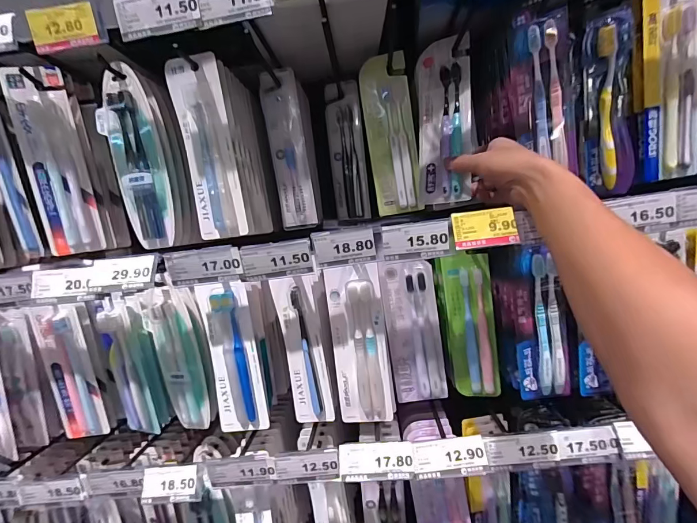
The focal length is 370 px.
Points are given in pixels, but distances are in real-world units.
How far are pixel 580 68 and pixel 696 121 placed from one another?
0.157 metres

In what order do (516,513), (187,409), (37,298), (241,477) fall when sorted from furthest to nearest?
(516,513), (187,409), (241,477), (37,298)

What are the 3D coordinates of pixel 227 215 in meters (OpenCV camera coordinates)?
(-0.164, -0.062, 0.504)

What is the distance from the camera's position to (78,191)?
49.2cm

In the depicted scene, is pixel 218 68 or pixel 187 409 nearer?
pixel 218 68

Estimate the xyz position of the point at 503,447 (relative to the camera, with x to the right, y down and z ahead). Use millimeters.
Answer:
(192, 231, 461)

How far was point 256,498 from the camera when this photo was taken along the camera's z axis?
0.515m

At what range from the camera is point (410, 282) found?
50.3cm

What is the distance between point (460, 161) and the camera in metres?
0.464

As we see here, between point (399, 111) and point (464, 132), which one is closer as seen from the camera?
point (464, 132)

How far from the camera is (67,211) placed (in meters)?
0.492

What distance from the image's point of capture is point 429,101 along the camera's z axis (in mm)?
532

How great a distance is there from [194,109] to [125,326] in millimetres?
307

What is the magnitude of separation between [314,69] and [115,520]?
31.80 inches

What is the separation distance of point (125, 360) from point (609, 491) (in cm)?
70.9

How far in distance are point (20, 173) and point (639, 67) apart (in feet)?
2.602

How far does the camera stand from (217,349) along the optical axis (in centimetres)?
50.8

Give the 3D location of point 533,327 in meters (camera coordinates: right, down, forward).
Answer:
(0.241, 0.086, 0.484)

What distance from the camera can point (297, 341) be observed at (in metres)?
0.519

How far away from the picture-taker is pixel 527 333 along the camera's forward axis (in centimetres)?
48.8

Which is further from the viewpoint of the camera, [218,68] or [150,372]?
[150,372]

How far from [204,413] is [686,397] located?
0.545 m

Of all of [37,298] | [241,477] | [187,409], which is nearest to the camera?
[37,298]
